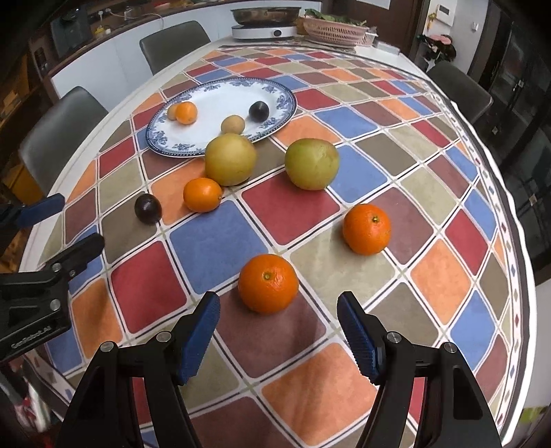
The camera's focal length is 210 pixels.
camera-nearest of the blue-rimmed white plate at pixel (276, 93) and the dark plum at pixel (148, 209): The dark plum.
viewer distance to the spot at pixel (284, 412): 11.4 cm.
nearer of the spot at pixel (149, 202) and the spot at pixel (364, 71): The spot at pixel (149, 202).
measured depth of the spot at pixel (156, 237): 17.5 cm.
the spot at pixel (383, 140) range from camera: 23.9 cm.
